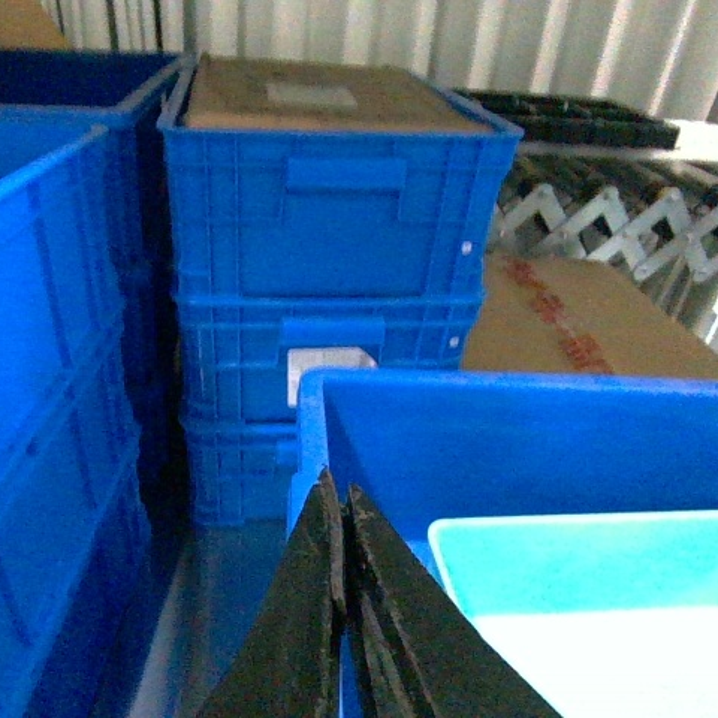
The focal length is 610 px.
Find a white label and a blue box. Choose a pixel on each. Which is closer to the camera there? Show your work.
White label: pixel (283, 93), depth ≈ 66.4 cm
Blue box: pixel (283, 213), depth ≈ 54.3 cm
Comparison: 54.3 < 66.4
Closer to the camera: blue box
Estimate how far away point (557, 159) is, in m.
1.090
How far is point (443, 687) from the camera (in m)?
0.062
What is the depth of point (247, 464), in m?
0.688
